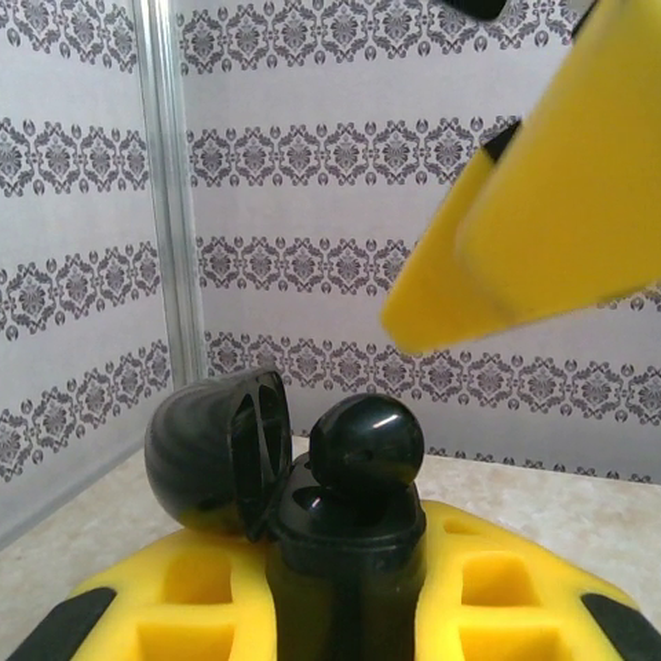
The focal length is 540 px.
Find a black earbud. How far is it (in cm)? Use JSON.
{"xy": [368, 441], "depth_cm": 7.3}
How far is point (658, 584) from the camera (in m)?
0.424
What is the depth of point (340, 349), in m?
0.707
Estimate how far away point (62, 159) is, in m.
0.558
